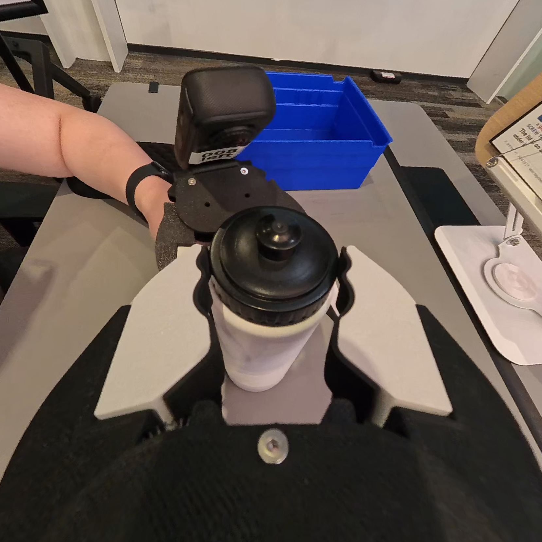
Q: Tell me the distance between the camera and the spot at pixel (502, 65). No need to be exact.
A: 92 in
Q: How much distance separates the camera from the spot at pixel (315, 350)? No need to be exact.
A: 12 in
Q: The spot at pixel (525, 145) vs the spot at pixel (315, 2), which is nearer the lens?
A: the spot at pixel (525, 145)
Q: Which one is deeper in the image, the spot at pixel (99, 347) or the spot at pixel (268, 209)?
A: the spot at pixel (268, 209)
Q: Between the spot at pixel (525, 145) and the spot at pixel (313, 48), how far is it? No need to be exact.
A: 110 in
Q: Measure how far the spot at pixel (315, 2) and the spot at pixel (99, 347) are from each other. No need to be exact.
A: 119 in
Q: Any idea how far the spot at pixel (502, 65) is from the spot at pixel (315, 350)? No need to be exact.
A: 140 in
